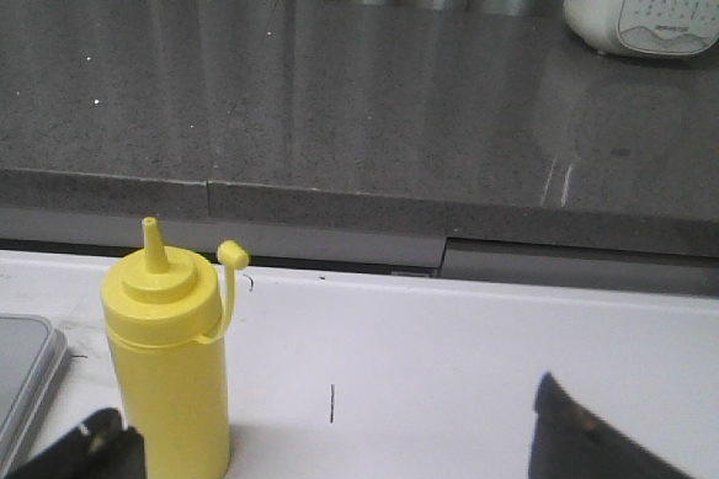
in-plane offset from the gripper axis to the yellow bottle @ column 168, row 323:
8.0 centimetres to the left / 5.4 centimetres down
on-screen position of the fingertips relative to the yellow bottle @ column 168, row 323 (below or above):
below
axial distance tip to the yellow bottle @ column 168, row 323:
17.6 centimetres
